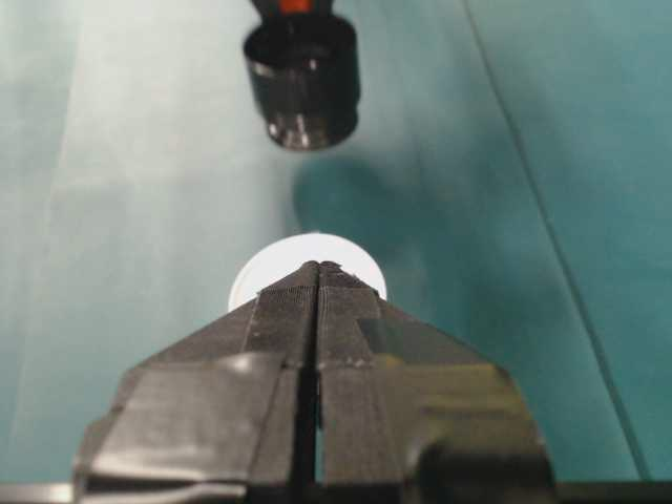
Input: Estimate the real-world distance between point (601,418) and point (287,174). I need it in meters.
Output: 0.257 m
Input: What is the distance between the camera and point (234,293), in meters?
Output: 0.342 m
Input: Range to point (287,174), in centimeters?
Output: 46.1 cm
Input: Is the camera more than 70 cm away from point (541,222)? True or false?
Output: False
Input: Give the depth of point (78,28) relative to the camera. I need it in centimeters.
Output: 58.0 cm
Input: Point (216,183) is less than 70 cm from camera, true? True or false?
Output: True
